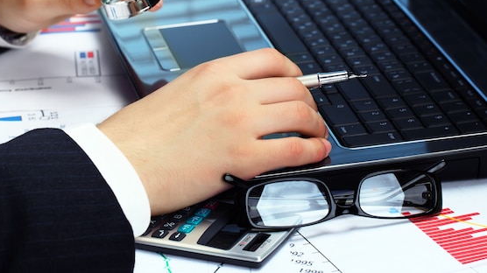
Q: Is the surface at <31, 186> less than 100 centimeters from the camera? Answer in JSON.
A: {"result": true}
Q: Is the white shirt cuff at <116, 174> less than 200 centimeters from the camera? Answer in JSON.
A: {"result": true}
Q: Is the surface at <292, 31> less than 51 centimeters from the camera? Answer in JSON.
A: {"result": false}
Q: Is the silver pen at <327, 78> less than 210 centimeters from the camera? Answer in JSON.
A: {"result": true}
Q: Is the calculator less than 170 centimeters from the camera? Answer in JSON.
A: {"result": true}
